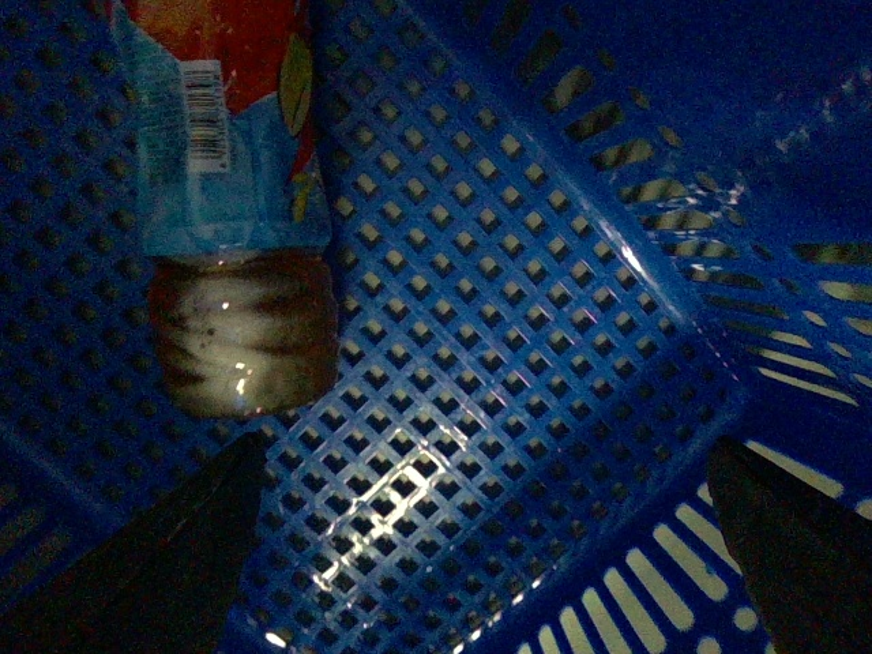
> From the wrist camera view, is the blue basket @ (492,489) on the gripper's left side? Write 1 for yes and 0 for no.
0
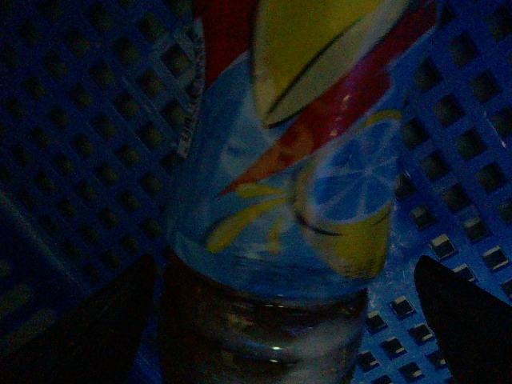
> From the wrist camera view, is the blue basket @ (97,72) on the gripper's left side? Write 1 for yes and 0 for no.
1
